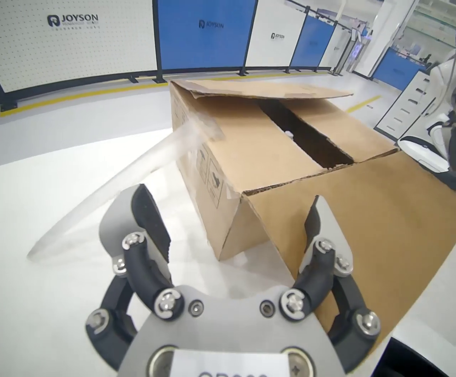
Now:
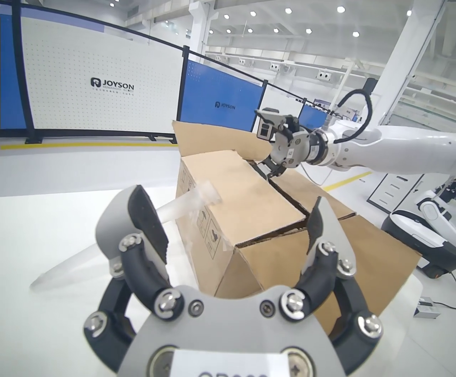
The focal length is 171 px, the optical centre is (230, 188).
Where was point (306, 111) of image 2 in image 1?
[309, 24]
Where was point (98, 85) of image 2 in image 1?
[57, 23]
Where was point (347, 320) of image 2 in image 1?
on the gripper
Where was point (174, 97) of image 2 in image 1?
[148, 21]
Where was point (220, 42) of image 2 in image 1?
out of view
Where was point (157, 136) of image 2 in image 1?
[138, 76]
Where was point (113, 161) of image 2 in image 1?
[98, 114]
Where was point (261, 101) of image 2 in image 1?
[254, 14]
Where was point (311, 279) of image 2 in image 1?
on the gripper
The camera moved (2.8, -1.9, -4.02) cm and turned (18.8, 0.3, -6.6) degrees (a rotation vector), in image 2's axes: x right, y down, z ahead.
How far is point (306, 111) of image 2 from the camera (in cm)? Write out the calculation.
Same point in image 1: (309, 24)
Lens distortion: too large to triangulate
Estimated depth ≈ 368.9 cm
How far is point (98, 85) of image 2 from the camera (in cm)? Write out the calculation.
Same point in image 1: (57, 23)
Lens distortion: too large to triangulate
Estimated depth ≈ 161.3 cm
